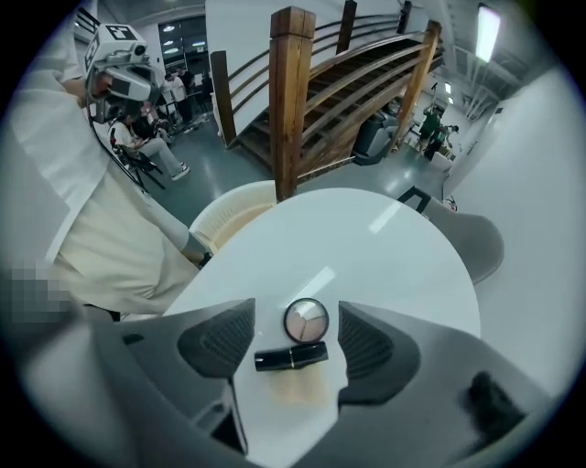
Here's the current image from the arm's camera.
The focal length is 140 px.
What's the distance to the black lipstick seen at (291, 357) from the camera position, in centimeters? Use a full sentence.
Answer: The estimated depth of the black lipstick seen at (291, 357) from the camera is 11.1 cm.
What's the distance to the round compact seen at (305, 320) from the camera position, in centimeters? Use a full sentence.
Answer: The estimated depth of the round compact seen at (305, 320) from the camera is 13.3 cm.
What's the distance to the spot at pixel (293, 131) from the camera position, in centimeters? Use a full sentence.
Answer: The estimated depth of the spot at pixel (293, 131) from the camera is 71.8 cm.
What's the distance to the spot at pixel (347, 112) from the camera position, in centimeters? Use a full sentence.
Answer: The estimated depth of the spot at pixel (347, 112) from the camera is 109.8 cm.
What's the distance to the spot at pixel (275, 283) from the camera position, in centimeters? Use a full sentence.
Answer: The estimated depth of the spot at pixel (275, 283) from the camera is 16.8 cm.
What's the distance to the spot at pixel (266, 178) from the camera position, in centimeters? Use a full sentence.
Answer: The estimated depth of the spot at pixel (266, 178) from the camera is 142.1 cm.
